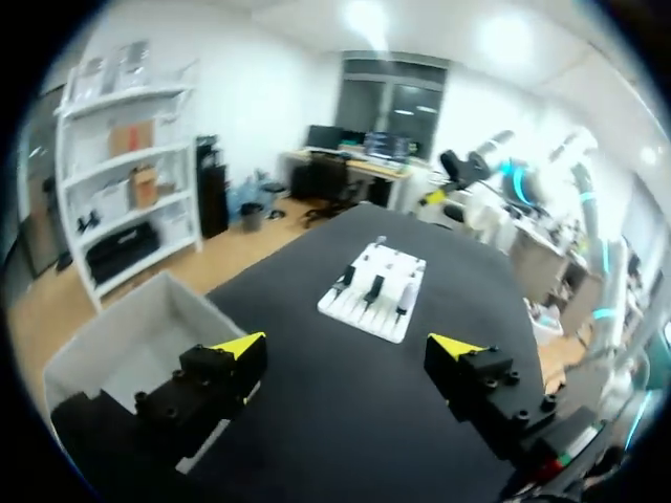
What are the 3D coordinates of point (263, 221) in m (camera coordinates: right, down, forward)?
(-0.934, -0.397, 2.384)

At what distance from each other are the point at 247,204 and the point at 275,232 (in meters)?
0.409

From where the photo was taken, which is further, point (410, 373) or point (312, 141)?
point (312, 141)

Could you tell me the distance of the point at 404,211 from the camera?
2.900 meters

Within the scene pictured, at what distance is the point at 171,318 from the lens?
28.2 cm

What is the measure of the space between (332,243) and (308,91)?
3053 mm

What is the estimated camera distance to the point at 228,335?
0.746 ft

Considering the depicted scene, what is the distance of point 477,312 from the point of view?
0.417 m

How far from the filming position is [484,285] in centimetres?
51.8

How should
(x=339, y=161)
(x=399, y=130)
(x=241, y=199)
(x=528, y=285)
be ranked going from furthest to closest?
1. (x=399, y=130)
2. (x=241, y=199)
3. (x=339, y=161)
4. (x=528, y=285)

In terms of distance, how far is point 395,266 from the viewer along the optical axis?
524 mm

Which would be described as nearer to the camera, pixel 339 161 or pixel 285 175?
pixel 339 161

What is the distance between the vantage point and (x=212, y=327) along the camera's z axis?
0.242 metres

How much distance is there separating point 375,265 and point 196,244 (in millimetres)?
1810

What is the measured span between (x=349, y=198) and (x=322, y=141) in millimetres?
1239

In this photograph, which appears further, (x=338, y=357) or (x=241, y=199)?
(x=241, y=199)

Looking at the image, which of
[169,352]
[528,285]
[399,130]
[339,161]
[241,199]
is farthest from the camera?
[399,130]

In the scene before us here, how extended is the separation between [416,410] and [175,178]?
2314 millimetres

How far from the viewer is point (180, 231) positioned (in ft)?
4.910

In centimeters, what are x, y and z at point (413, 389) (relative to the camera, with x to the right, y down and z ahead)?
(9.5, 18.5, 25.6)

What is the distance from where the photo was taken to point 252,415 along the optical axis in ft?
0.635

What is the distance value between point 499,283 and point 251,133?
8.847 feet

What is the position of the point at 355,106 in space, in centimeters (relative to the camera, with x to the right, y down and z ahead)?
(16.5, -234.9, 287.7)
